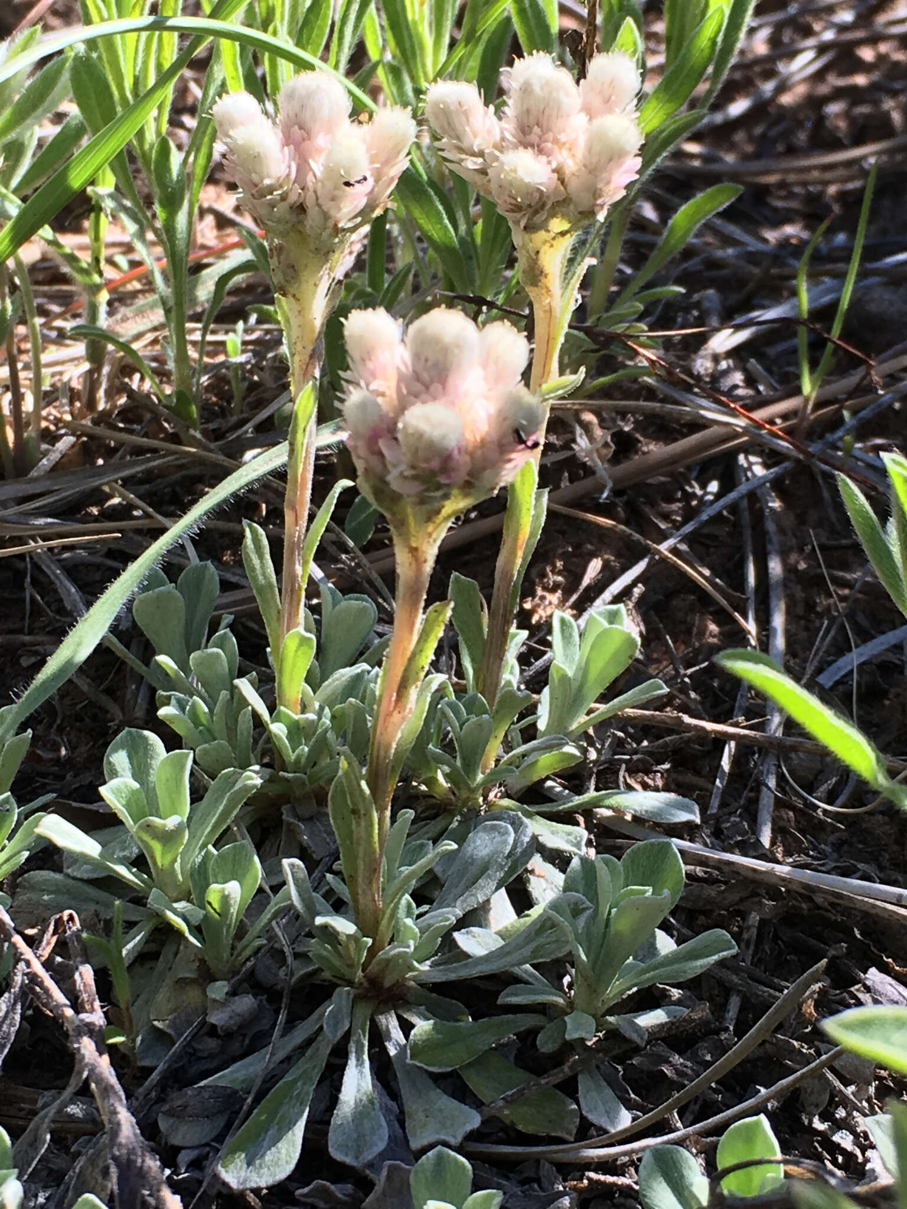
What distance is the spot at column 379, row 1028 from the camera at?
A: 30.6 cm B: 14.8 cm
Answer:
B: 14.8 cm
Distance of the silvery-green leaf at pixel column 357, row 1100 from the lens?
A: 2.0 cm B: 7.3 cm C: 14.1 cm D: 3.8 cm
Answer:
C: 14.1 cm
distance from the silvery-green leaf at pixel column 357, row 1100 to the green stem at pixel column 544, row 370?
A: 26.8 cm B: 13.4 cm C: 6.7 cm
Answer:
C: 6.7 cm
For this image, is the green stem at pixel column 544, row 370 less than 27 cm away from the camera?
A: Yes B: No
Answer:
A: Yes
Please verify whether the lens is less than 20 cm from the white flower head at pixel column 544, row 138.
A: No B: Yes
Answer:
B: Yes
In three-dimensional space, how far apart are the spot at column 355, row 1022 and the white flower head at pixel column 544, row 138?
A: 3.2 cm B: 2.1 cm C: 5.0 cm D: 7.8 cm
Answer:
D: 7.8 cm
